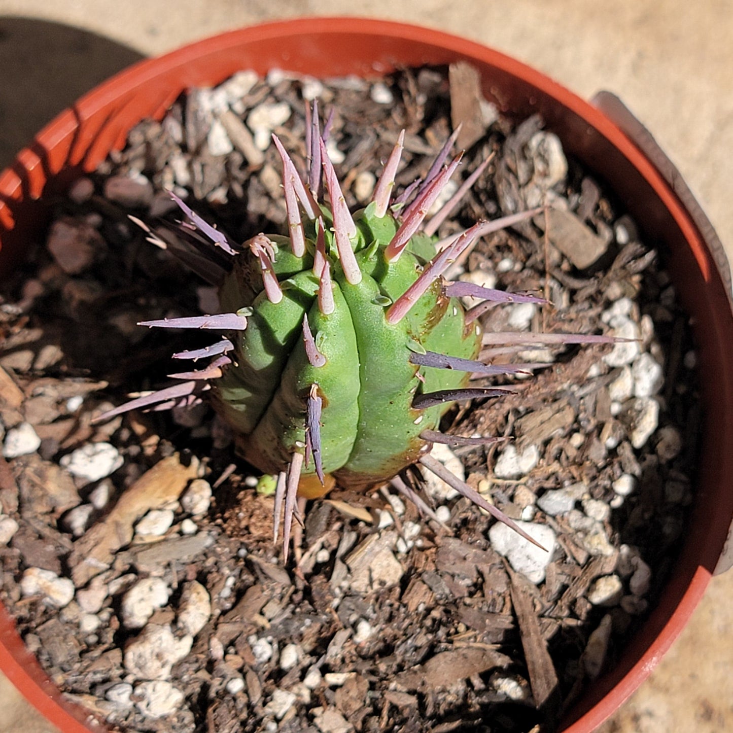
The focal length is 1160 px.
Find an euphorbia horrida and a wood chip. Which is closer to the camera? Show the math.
Euphorbia horrida: pixel (342, 332), depth ~ 13.0 cm
Wood chip: pixel (128, 515), depth ~ 16.6 cm
Depths: 13.0 < 16.6
Answer: euphorbia horrida
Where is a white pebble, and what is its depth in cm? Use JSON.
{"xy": [155, 652], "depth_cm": 15.8}
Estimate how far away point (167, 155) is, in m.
0.192
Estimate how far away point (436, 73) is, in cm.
19.6
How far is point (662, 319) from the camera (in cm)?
18.1
